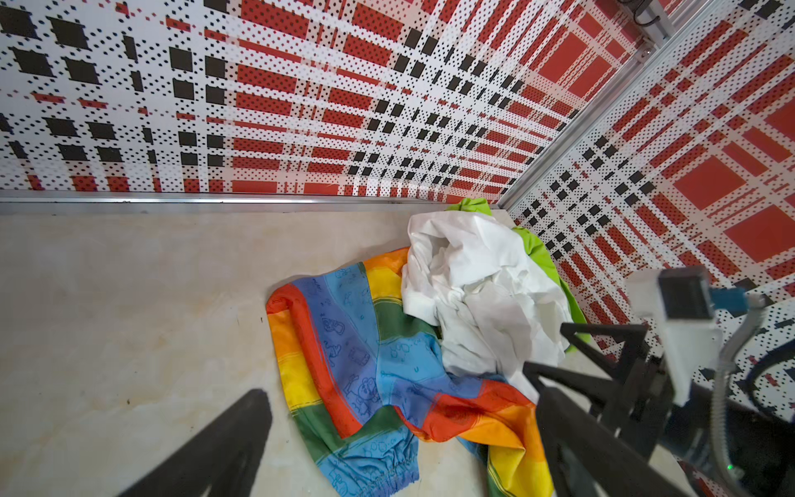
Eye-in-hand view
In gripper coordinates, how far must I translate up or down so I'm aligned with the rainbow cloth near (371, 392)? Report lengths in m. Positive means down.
0.196
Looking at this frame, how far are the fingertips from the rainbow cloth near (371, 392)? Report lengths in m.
0.252
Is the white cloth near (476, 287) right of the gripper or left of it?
right
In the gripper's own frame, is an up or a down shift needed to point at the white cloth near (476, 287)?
down
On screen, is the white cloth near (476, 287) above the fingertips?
yes
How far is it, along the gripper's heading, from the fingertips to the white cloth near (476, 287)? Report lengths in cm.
25.3
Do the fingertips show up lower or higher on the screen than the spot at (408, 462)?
higher
